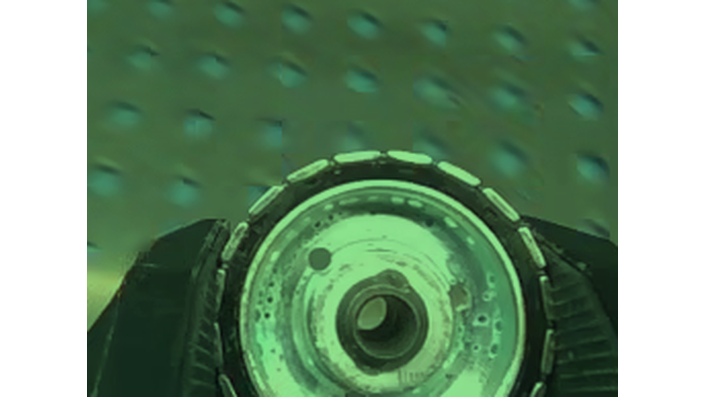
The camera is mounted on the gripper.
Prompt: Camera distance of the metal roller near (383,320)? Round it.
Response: Around 4 inches.

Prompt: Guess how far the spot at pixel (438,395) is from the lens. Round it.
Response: Around 4 inches.

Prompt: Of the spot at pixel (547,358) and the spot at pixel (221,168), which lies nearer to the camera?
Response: The spot at pixel (547,358).

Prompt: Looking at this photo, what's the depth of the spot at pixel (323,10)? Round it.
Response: Around 8 inches.

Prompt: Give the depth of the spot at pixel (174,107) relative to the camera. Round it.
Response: Around 7 inches.

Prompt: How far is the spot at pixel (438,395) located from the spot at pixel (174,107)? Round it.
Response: Around 4 inches.

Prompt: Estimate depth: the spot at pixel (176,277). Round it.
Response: Around 3 inches.

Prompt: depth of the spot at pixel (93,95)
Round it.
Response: Around 7 inches.

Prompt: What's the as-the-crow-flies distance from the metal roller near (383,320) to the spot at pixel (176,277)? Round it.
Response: Around 1 inch.

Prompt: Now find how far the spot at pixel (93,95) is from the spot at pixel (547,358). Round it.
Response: Around 5 inches.

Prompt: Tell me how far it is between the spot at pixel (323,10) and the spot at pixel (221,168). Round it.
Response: Around 2 inches.

